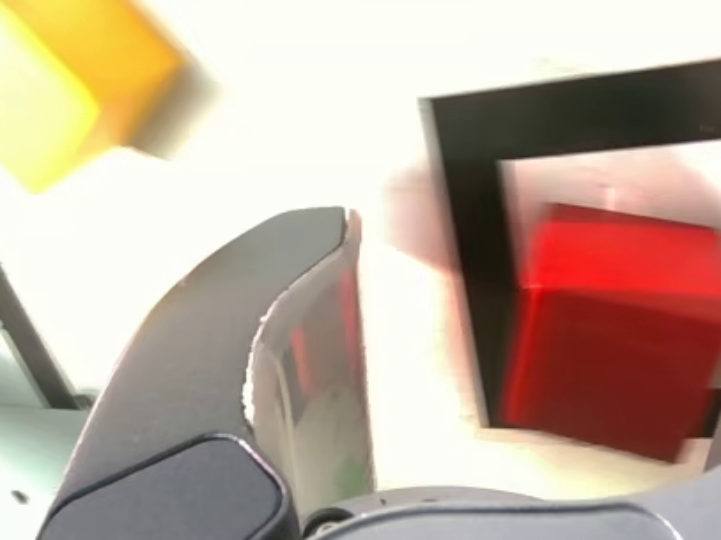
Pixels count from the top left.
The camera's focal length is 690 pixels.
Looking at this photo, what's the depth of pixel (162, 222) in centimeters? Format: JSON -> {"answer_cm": 21.8}
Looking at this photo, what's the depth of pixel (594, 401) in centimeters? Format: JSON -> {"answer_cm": 14.9}
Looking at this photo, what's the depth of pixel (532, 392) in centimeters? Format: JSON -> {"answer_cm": 15.3}
